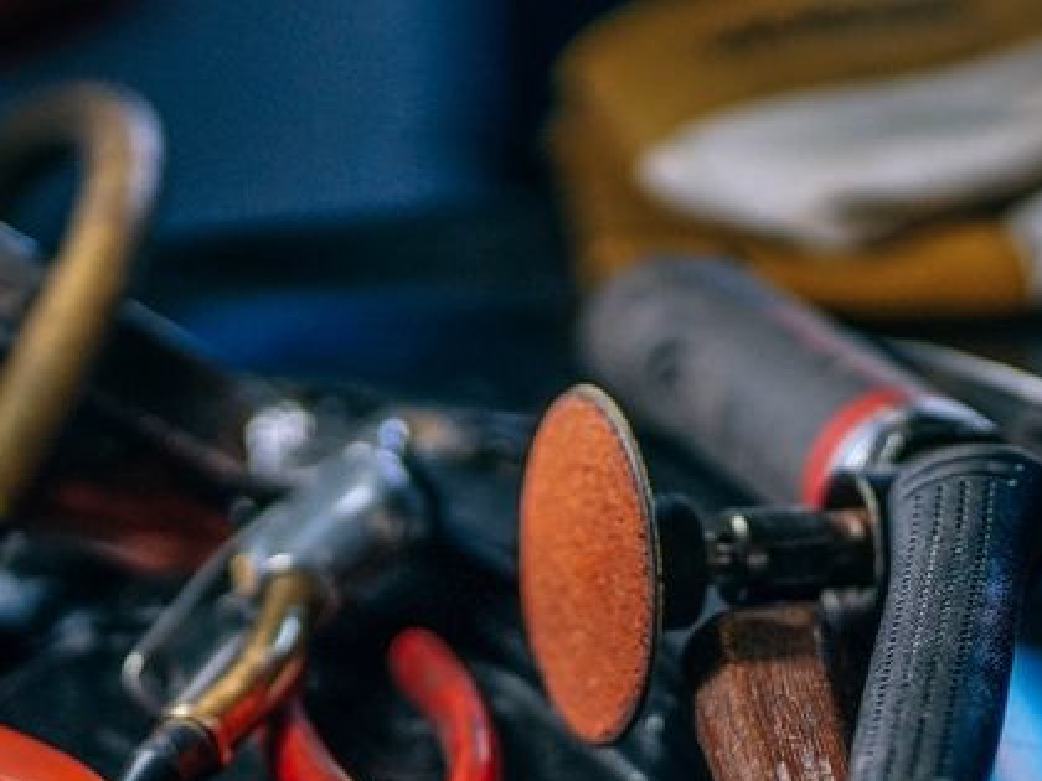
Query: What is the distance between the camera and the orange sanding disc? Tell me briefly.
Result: About 675mm from the camera.
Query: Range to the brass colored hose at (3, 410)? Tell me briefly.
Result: Roughly 808mm.
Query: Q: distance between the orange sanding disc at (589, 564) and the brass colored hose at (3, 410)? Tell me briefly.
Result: Approximately 221mm.
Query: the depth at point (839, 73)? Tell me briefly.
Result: The depth is 1099mm.
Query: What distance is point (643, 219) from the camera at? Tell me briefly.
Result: Roughly 1077mm.
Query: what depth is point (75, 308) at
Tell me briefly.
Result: 834mm, roughly.
